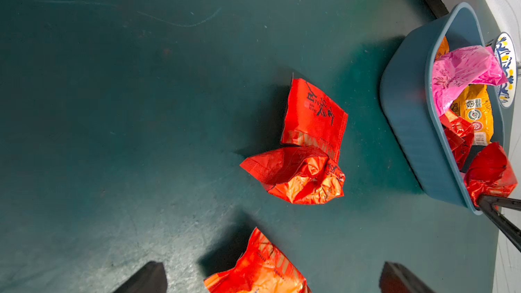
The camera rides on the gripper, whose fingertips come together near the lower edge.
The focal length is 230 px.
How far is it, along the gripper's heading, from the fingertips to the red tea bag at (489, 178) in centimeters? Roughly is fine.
18 cm

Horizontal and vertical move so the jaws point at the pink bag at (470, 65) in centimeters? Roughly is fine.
Right 21 cm, up 5 cm

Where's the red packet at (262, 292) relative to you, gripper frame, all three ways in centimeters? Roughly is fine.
Left 1 cm, down 8 cm, forward 5 cm

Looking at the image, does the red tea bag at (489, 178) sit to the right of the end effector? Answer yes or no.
Yes

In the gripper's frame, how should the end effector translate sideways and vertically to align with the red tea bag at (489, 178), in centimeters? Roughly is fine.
Right 26 cm, down 7 cm

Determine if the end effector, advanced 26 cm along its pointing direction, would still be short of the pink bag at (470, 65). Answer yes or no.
No

